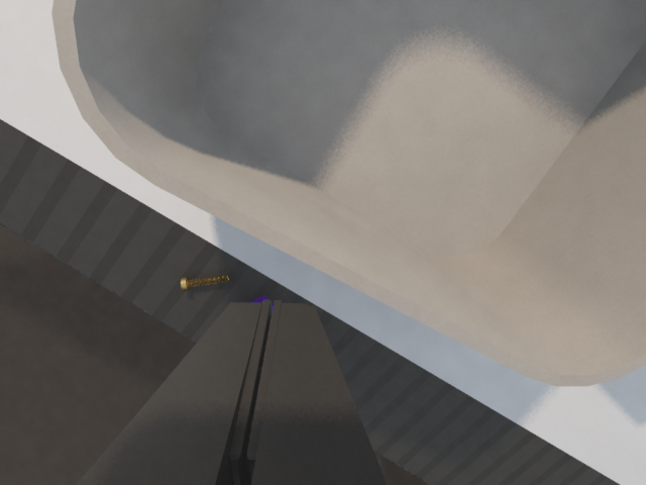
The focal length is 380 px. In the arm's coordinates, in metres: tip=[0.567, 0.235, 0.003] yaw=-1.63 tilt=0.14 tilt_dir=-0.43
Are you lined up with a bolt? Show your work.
Bolt: pixel (203, 281)
Where the gripper would land: (283, 239)
Error right in the picture ≈ -0.031 m
Error up in the picture ≈ -0.016 m
Picture right, in the arm's axes = (cos(yaw), sin(yaw)) = (cos(-1.63), sin(-1.63)) = (-0.059, -0.998)
Picture up, in the arm's axes = (-sin(yaw), cos(yaw)) = (0.998, -0.059)
Move = error right × picture right + error up × picture up = -0.031 × (-0.059, -0.998) + (-0.016) × (0.998, -0.059) = (-0.014, 0.032) m
Target = tip + move = (0.567, 0.235) + (-0.014, 0.032) = (0.553, 0.267) m
Distance to move = √((-0.014)² + 0.032²) = 0.035 m
Lined up (within 0.02 m)? 0.035 ≥ 0.02, so no
